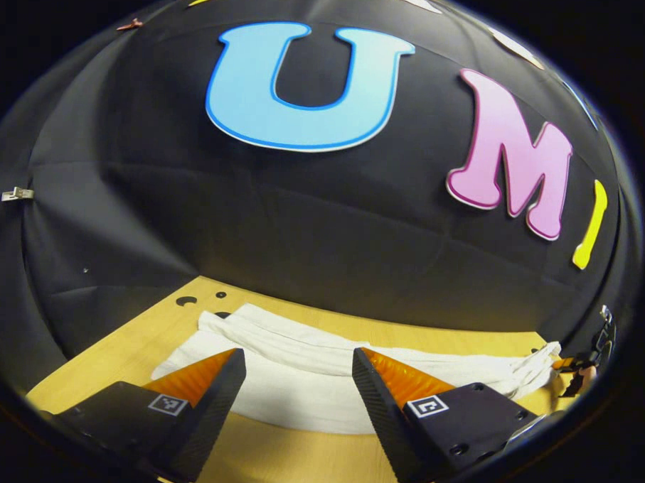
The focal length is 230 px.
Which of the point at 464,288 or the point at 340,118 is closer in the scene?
the point at 340,118

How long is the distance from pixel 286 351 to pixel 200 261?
29.1 centimetres

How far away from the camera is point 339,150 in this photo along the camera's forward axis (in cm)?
29.2

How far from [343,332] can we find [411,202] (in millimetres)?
293

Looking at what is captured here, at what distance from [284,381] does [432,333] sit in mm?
356

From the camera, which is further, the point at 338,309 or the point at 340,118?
the point at 338,309

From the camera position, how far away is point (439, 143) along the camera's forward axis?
27.3 centimetres

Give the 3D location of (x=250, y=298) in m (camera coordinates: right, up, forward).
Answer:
(-0.151, -0.138, 0.451)

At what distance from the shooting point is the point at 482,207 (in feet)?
0.957

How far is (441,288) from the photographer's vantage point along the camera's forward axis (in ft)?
1.288

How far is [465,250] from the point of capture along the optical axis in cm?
34.4

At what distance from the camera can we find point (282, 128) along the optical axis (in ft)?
0.918

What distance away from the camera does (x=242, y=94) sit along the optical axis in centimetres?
25.6

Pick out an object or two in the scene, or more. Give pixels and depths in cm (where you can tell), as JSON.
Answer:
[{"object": "wooden table", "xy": [287, 466]}, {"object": "black cloth wall", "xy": [301, 231], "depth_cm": 36.8}]

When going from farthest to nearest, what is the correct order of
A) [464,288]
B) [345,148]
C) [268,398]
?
[464,288], [345,148], [268,398]

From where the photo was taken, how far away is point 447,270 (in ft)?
1.210

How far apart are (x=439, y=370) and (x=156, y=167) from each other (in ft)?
2.260

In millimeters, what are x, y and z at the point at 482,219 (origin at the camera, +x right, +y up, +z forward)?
(269, 44, 311)
